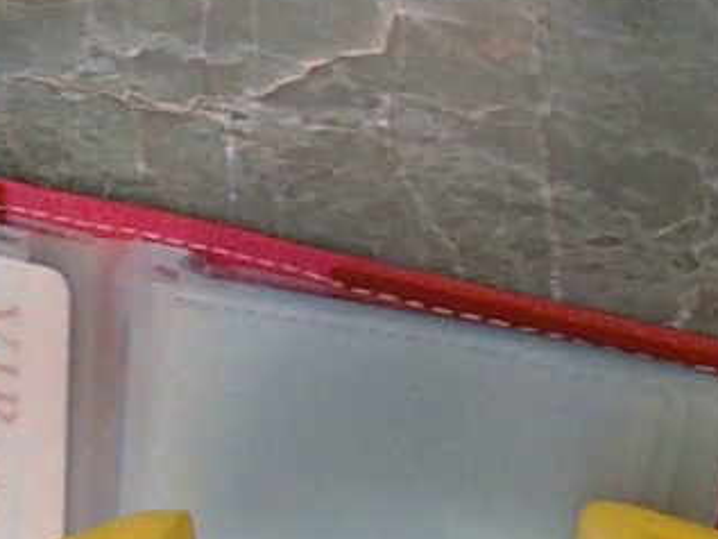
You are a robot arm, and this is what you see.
The spot at (556, 356) from the spot at (522, 39), distance? (in millimeters) Leave out the unit. 33
I'd like to know the distance between the spot at (166, 304) and the spot at (134, 241). (in millimeters) Leave out the unit. 9
Could you estimate how far the spot at (166, 304) is from the camera? (in millimeters) Leave out the unit. 107
What's the range from the camera to the spot at (388, 281)? (in millimeters) Leave out the unit. 99
The spot at (134, 241) vs the spot at (680, 75): is the first one farther from the camera? Answer yes or no. yes
the depth at the spot at (431, 467)? (in millimeters) Leave out the unit. 101
